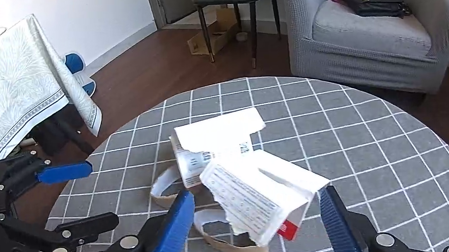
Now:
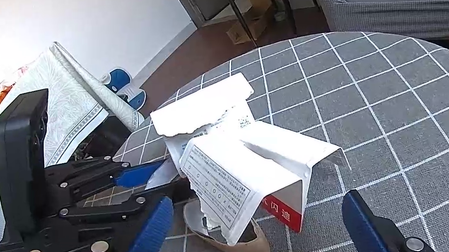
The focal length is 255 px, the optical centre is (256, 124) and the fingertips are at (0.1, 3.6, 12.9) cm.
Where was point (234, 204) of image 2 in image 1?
[264, 216]
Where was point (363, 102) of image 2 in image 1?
[338, 146]
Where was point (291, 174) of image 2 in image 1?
[301, 197]
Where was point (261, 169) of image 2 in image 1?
[281, 191]
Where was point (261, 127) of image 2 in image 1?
[265, 155]
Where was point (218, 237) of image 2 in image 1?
[238, 241]
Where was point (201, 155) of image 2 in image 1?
[227, 174]
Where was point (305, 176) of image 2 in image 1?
[308, 199]
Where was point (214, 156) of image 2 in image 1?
[237, 175]
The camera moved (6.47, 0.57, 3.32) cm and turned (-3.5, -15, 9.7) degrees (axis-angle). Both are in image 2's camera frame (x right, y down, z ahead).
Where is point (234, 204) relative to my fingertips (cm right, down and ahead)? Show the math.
In image 1: (264, 216)
Lens distortion: small
With the camera's turn undone = (264, 216) rotated by (3.5, 15, -9.7) degrees = (347, 194)
Shift in x = 347 − 234 = 113 px
Pixels from centre = 347 − 256 = 91 px
Depth = (focal length × move right − pixels from centre × move ahead) / shift = (255 × 6.47 − 91 × 3.32) / 113 = (1649.85 − 302.12) / 113 = 1347.73 / 113 = 11.9 cm
Right of the camera ≈ -1.1 cm
Down from the camera ≈ 3.9 cm
Offset = (right, down, depth) − fingertips = (-1.1, 3.9, 11.9) − (0.1, 3.6, 12.9) = (-1.2, 0.3, -1.0) cm
If I closed now, would that point be between the fingertips? yes
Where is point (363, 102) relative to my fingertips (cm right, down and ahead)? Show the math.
In image 1: (338, 146)
Lens distortion: small
With the camera's turn undone = (338, 146) rotated by (3.5, 15, -9.7) degrees = (422, 110)
Shift in x = 422 − 363 = 59 px
Pixels from centre = 422 − 256 = 166 px
Depth = (focal length × move right − pixels from centre × move ahead) / shift = (255 × 6.47 − 166 × 3.32) / 59 = (1649.85 − 551.12) / 59 = 1098.73 / 59 = 18.6 cm
Right of the camera ≈ 8.3 cm
Down from the camera ≈ -1.7 cm
Offset = (right, down, depth) − fingertips = (8.3, -1.7, 18.6) − (0.1, 3.6, 12.9) = (8.2, -5.3, 5.7) cm
If I closed now, would that point be between the fingertips? no
